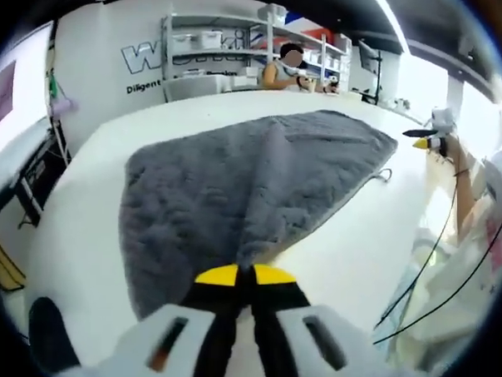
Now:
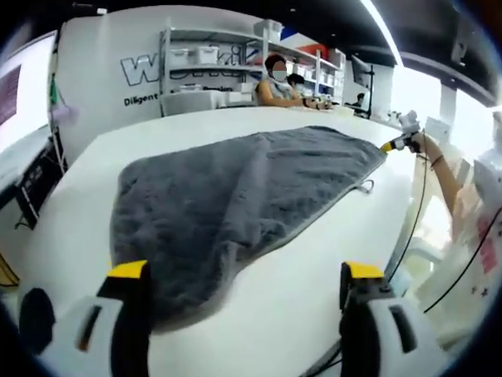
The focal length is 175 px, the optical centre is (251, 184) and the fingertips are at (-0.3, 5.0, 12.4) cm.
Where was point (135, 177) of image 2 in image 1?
[143, 165]
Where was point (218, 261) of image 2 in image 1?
[243, 258]
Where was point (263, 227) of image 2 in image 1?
[287, 219]
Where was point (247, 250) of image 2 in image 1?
[273, 244]
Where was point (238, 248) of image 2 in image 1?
[264, 242]
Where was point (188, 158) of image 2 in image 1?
[200, 143]
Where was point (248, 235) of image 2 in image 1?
[273, 227]
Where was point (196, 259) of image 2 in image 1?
[220, 256]
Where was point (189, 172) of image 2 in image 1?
[203, 158]
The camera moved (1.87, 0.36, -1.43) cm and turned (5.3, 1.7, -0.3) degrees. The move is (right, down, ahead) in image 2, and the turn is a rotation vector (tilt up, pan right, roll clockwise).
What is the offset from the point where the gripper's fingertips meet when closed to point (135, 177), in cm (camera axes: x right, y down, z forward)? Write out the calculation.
In image 1: (143, 165)
Lens distortion: too large to triangulate
Depth ≈ 23.8 cm
Right of the camera ≈ -18.9 cm
Down from the camera ≈ -1.0 cm
Offset = (right, down, depth) − fingertips = (-18.9, -1.0, 23.8) − (-0.3, 5.0, 12.4) = (-18.6, -6.0, 11.4) cm
Between the fingers? no
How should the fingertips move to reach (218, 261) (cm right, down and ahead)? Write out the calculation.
In image 1: (243, 258)
Lens distortion: too large to triangulate
Depth ≈ 13.4 cm
Right of the camera ≈ -2.8 cm
Down from the camera ≈ 6.5 cm
Offset = (right, down, depth) − fingertips = (-2.8, 6.5, 13.4) − (-0.3, 5.0, 12.4) = (-2.5, 1.5, 1.0) cm
Between the fingers? maybe
